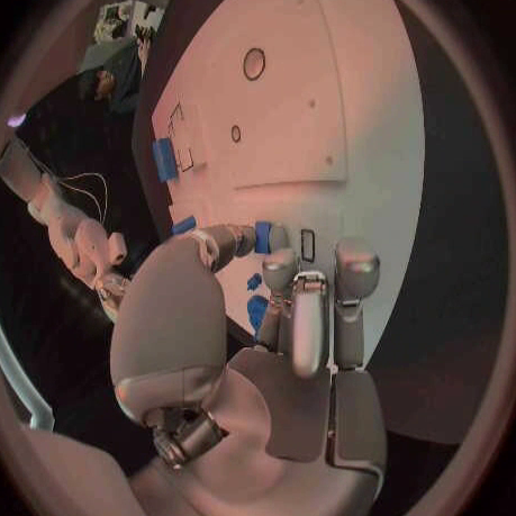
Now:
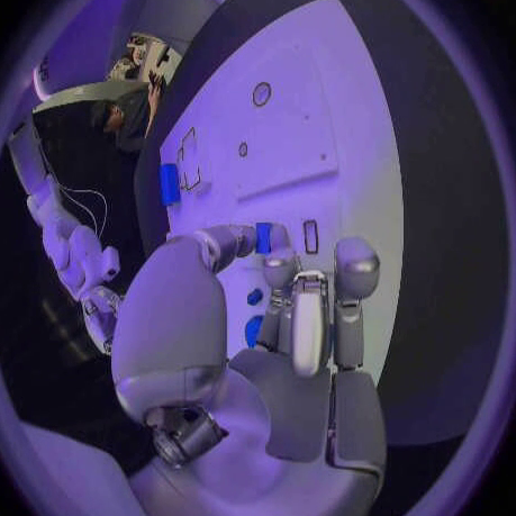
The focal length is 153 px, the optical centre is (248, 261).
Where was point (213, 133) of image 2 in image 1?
[203, 107]
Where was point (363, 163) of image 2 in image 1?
[379, 177]
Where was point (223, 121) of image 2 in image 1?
[212, 95]
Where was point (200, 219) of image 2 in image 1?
[199, 198]
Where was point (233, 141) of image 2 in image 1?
[225, 121]
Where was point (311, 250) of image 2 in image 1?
[309, 258]
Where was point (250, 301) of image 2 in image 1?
[250, 286]
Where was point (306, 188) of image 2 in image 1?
[308, 190]
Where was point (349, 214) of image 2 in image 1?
[353, 230]
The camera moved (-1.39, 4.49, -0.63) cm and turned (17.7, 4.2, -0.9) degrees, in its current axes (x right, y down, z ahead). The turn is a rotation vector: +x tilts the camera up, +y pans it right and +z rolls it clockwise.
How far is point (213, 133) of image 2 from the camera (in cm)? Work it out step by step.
Match in image 1: (203, 107)
Lens distortion: too large to triangulate
Estimated depth: about 17.8 cm
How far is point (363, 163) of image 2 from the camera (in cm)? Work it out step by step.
Match in image 1: (379, 177)
Lens distortion: too large to triangulate
Estimated depth: about 9.0 cm
